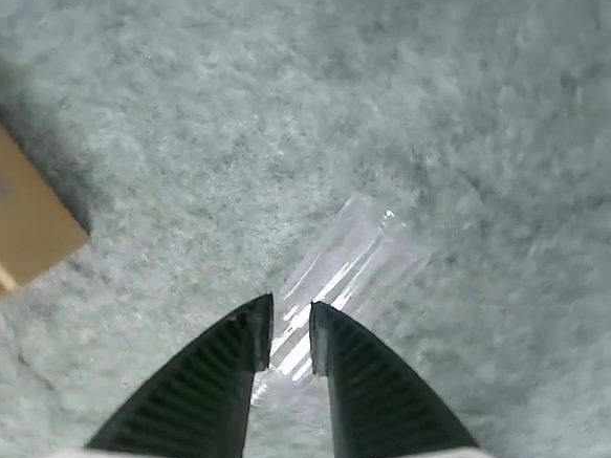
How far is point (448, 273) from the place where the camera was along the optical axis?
0.23 meters

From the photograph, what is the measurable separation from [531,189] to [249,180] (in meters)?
0.13

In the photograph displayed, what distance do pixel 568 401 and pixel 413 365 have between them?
0.288ft

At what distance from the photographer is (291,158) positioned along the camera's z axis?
0.22 meters

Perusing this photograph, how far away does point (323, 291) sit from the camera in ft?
0.78

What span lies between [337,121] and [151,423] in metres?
0.15

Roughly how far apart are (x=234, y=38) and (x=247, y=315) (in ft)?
0.43

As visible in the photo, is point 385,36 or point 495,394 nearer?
point 385,36

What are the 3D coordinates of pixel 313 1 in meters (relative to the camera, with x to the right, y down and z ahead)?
(0.004, -0.093, 0.196)

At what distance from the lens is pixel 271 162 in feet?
0.72

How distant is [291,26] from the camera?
0.20m

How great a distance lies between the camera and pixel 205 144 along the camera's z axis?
0.715 feet

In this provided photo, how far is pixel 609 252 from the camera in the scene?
0.22 m

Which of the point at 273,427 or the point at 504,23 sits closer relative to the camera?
the point at 504,23

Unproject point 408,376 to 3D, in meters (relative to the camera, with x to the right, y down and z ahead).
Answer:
(0.022, 0.032, 0.102)

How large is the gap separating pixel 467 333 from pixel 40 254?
0.20 m

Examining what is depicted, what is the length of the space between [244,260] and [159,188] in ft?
0.17

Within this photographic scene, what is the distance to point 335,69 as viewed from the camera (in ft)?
0.67

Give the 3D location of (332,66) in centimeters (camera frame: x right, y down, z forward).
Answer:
(1.2, -6.9, 20.3)

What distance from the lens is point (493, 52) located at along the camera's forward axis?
19.7 cm
